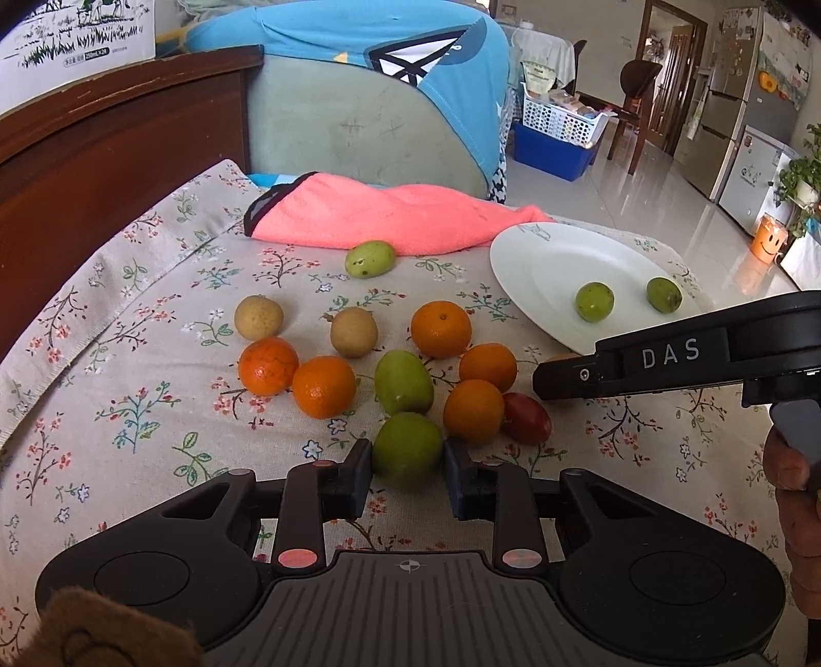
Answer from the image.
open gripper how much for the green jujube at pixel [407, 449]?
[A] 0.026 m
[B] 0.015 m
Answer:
[A] 0.026 m
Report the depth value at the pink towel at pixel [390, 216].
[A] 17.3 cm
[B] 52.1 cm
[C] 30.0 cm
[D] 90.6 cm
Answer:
[C] 30.0 cm
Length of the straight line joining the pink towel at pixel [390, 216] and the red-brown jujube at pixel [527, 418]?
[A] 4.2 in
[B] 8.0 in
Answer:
[B] 8.0 in
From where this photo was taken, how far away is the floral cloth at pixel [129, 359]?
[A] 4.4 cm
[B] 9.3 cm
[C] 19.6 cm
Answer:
[C] 19.6 cm
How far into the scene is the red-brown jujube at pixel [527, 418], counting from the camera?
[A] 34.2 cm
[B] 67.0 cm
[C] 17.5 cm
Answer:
[C] 17.5 cm
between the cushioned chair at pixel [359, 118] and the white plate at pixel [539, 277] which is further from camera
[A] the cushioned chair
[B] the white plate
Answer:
[A] the cushioned chair
